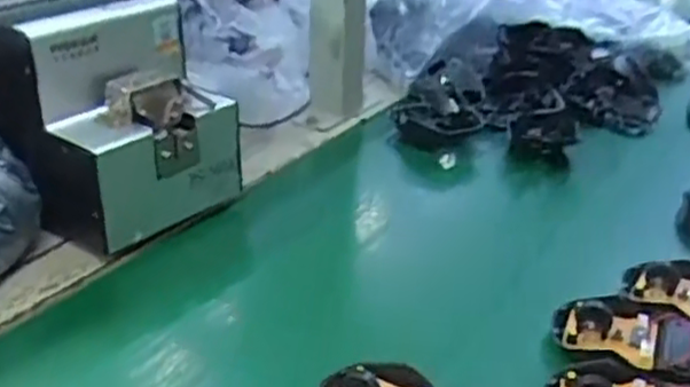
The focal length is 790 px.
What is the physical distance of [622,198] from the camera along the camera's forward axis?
705 millimetres

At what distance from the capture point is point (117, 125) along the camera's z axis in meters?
0.52

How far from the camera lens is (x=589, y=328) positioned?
454 millimetres

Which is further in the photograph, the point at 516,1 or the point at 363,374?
the point at 516,1

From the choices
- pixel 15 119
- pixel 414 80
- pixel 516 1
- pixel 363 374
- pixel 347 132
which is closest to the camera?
pixel 363 374

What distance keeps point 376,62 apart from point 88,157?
45.1 centimetres

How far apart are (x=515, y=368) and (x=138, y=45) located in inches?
19.63

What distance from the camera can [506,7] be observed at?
904 mm

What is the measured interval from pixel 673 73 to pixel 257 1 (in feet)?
1.55

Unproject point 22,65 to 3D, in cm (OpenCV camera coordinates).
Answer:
(-20.9, -8.3, 50.1)

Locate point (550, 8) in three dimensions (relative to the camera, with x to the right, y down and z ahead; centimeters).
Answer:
(24.0, -21.7, 93.4)

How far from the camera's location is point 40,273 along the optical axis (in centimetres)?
50.0

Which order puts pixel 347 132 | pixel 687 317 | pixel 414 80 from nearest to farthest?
pixel 687 317
pixel 347 132
pixel 414 80

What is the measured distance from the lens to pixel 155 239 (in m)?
0.54

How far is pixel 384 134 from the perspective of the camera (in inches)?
29.45

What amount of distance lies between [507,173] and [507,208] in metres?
0.03

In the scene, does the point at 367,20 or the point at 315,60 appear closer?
the point at 315,60

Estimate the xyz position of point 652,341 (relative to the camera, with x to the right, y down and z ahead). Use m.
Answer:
(0.168, 0.081, 0.443)

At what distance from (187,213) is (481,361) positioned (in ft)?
1.25

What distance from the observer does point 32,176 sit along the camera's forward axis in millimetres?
542

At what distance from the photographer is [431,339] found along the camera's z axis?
2.588ft

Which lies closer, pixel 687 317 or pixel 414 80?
pixel 687 317

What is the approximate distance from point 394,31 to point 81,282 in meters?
0.51
